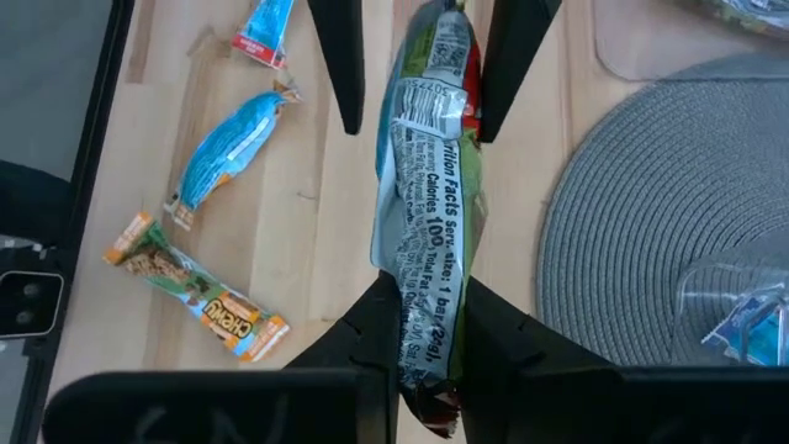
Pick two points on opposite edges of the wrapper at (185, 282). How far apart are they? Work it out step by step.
Real size ≈ 13.2 cm
Edge pixels: (122, 234), (271, 348)
Apparent size = √((271 - 122)² + (348 - 234)²) = 188 px
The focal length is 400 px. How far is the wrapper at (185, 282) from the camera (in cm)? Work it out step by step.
Depth = focal length × real size / apparent size = 400 × 13.2 / 188 = 28.1 cm
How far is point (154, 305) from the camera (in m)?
0.299
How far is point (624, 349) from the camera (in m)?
0.269
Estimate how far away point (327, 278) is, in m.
0.295
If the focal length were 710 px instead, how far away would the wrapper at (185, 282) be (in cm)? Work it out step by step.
Depth = focal length × real size / apparent size = 710 × 13.2 / 188 = 49.9 cm
